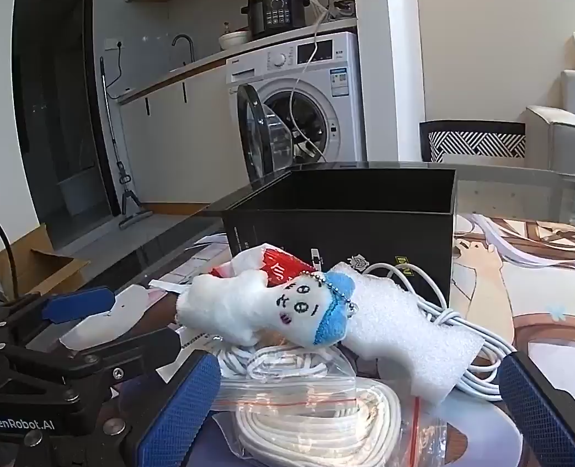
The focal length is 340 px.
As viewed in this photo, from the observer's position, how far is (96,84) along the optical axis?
6.258 feet

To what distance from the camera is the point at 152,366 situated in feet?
0.452

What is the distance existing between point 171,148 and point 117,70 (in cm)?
84.9

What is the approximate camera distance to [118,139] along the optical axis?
2169 millimetres

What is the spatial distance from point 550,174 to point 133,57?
2.624 meters

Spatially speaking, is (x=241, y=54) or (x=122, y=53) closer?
(x=241, y=54)

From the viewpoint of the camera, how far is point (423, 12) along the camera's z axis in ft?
4.360

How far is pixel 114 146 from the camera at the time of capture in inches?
84.42

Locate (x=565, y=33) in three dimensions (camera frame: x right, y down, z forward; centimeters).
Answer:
(119.7, -99.6, 96.0)

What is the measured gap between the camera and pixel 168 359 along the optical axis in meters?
0.149

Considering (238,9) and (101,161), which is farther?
(101,161)

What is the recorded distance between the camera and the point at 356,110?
1205 mm

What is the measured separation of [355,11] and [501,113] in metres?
0.846

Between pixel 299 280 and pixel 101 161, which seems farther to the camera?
pixel 101 161

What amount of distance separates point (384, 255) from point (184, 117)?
6.099ft

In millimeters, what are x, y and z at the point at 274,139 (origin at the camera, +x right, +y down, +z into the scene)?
(-51, -309, 1098)

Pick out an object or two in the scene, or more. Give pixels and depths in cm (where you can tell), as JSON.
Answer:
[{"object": "white foam sheet", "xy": [399, 337], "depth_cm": 14.9}, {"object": "white cable", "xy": [477, 364]}]

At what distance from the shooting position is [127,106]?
2.078 m
